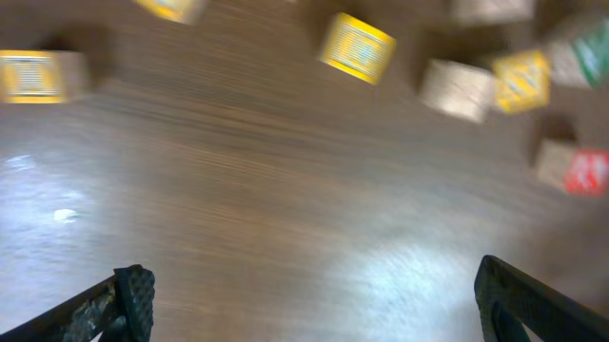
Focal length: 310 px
### Suppose a detector swapped the horizontal pixel positions of the block @ (358, 47) and the cube @ (43, 75), with x growing rightward. Would the x-value it gives the cube @ (43, 75) be too small or too large?
too large

### Would a block dropped immediately to the image-left of the block @ (358, 47) crowd the space between the block @ (358, 47) and the cube @ (43, 75)?
yes

